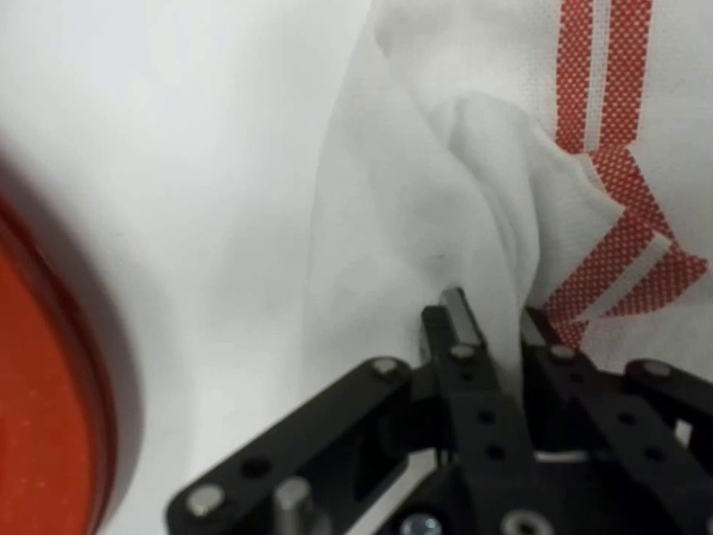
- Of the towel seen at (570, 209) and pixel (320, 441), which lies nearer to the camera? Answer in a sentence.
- Weighing the towel seen at (570, 209) against pixel (320, 441) for camera distance, the nearer is pixel (320, 441).
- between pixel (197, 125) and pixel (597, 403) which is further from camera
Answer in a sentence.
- Of pixel (197, 125) and pixel (597, 403), the one sitting further away is pixel (197, 125).
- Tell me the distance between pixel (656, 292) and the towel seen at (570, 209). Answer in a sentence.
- A straight line from pixel (656, 292) to the towel seen at (570, 209) would be 4.3 centimetres long.
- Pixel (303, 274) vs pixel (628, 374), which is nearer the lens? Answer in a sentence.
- Of pixel (628, 374) and pixel (303, 274), the one nearer the lens is pixel (628, 374).
